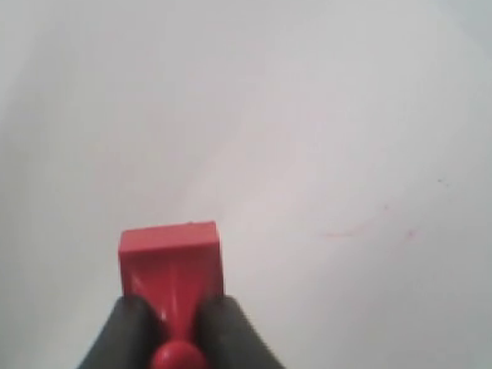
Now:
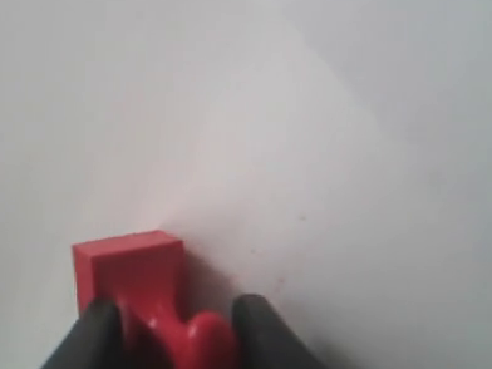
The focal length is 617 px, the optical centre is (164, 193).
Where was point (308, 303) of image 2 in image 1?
[429, 262]
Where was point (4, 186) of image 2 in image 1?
[123, 149]
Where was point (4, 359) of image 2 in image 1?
[105, 305]
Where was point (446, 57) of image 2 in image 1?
out of view
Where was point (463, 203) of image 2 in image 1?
out of view
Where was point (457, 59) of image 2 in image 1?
out of view
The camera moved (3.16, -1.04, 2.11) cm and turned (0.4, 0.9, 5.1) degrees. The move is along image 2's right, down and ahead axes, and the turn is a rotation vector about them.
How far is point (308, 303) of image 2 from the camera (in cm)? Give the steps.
In image 1: (429, 262)
Lens distortion: small
Without the rotation = (429, 262) rotated by (-0.4, -0.9, -5.1) degrees = (423, 243)
Parallax in x = 423 - 308 = 115 px
Pixels from centre = 423 - 164 = 259 px
Depth = (focal length · move right - pixels from centre · move ahead) / parallax = (617 · 3.16 - 259 · 2.11) / 115 = (1949.72 - 546.49) / 115 = 1403.23 / 115 = 12.2 cm
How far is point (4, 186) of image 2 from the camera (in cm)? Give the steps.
In image 1: (123, 149)
Lens distortion: small
Without the rotation = (123, 149) rotated by (-0.4, -0.9, -5.1) degrees = (110, 158)
Parallax in x = 110 - 4 = 106 px
Pixels from centre = 110 - 164 = -54 px
Depth = (focal length · move right - pixels from centre · move ahead) / parallax = (617 · 3.16 - (-54) · 2.11) / 106 = (1949.72 - (-113.94)) / 106 = 2063.66 / 106 = 19.5 cm
